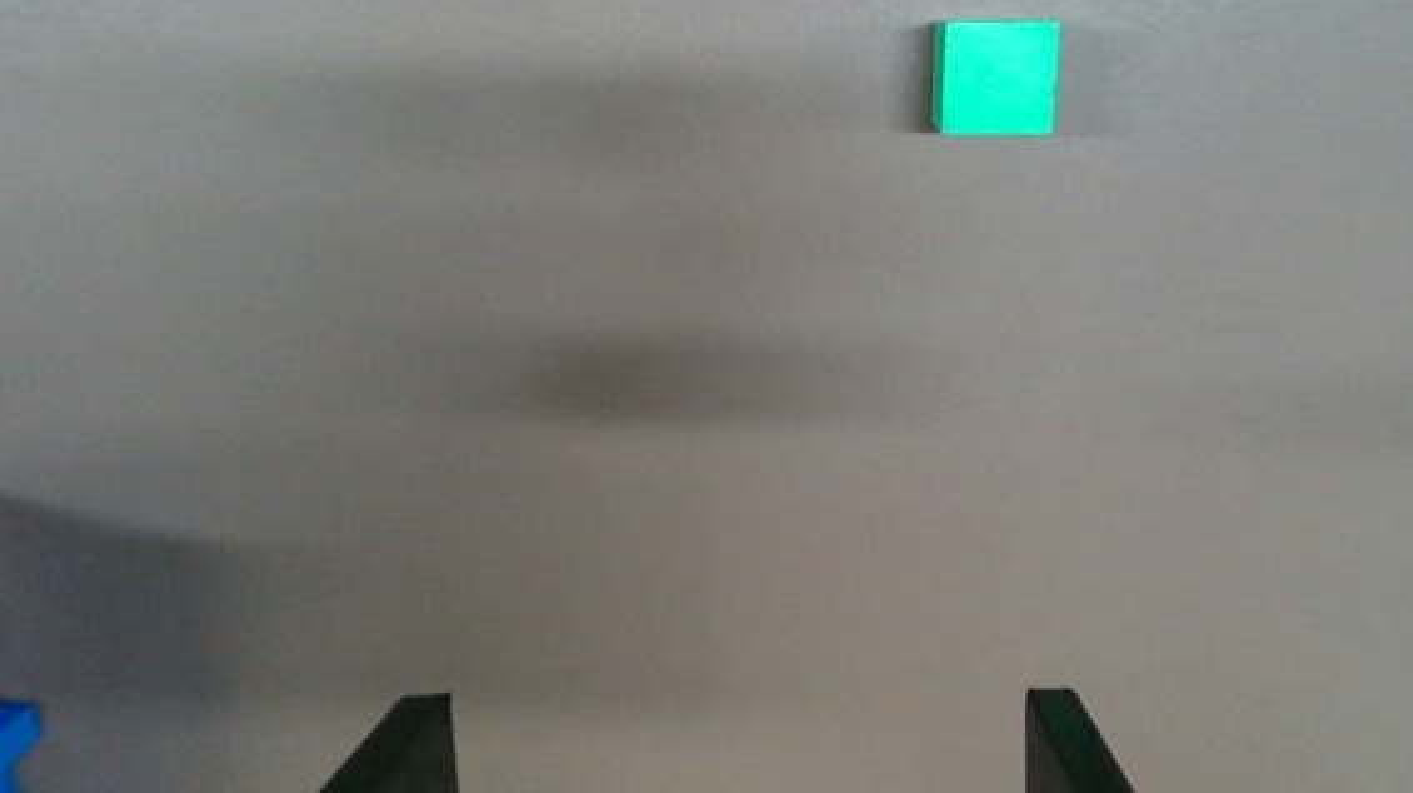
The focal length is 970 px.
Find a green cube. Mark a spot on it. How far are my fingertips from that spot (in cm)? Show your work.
Where the fingertips would meet: at (742, 709), depth ≈ 16.4 cm
Green cube: at (999, 81), depth ≈ 30.4 cm
Ahead = object depth − fingertip depth = 30.4 − 16.4 = 14.0 cm
Right of the fingertips ≈ 7.1 cm
Down from the fingertips ≈ -14.6 cm
Straight-line distance = √(ahead² + right² + down²) = √(14.0² + 7.1² + (-14.6)²) = 21.4 cm
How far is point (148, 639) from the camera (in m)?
0.424
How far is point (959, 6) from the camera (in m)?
0.323
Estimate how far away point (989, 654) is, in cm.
40.6
